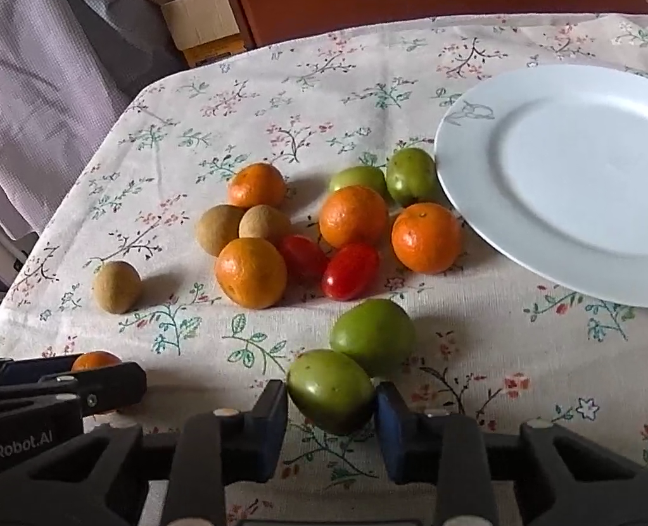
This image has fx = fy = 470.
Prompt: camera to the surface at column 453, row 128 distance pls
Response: ~0.258 meters

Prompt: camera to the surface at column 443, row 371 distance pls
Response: ~0.179 meters

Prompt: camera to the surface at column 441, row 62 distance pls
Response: ~0.339 meters

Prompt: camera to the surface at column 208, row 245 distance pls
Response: ~0.243 meters

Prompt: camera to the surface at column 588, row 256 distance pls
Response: ~0.186 meters

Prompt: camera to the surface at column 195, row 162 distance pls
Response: ~0.331 meters

